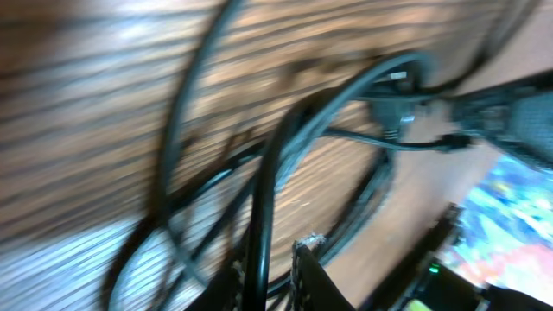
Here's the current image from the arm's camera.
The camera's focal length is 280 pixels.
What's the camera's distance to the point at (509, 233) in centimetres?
82.8 centimeters from the camera.

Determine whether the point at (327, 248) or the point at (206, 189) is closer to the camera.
It's the point at (206, 189).

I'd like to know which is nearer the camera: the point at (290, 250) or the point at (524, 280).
The point at (290, 250) is nearer the lens.

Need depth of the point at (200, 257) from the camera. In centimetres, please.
I'd say 11.1 centimeters.

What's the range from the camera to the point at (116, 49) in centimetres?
6.3 centimeters from the camera.

